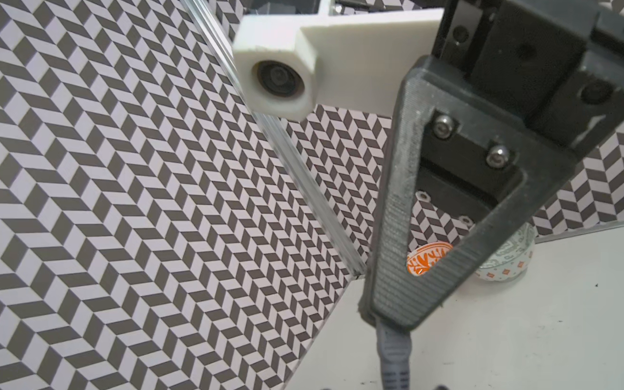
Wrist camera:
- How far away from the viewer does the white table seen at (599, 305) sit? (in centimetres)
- 32.6 cm
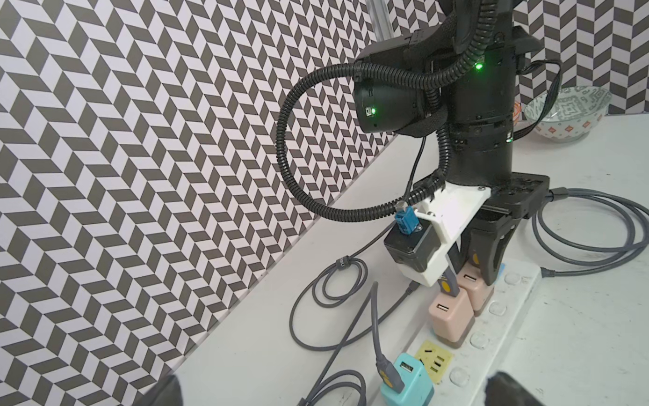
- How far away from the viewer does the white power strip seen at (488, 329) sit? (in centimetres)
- 33.7 cm
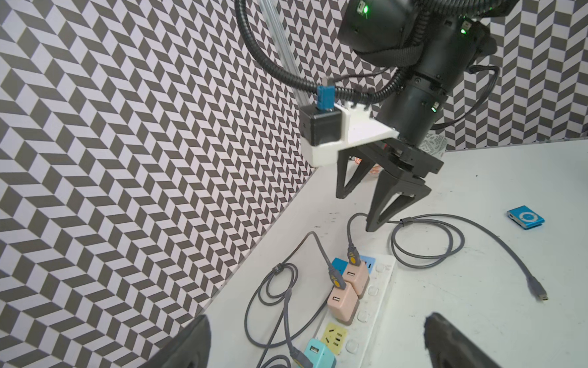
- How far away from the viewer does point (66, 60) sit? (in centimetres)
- 38.2 cm
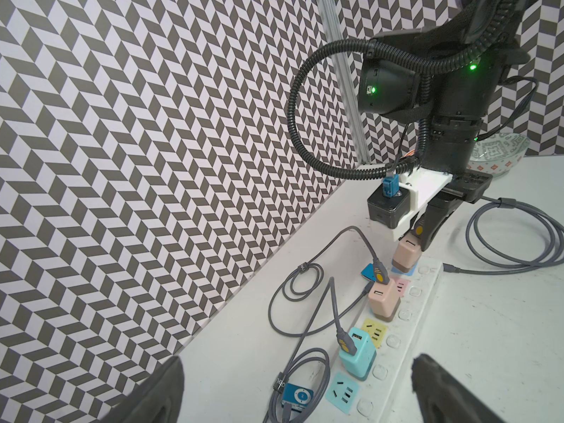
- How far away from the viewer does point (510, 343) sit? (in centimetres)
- 27.0 cm
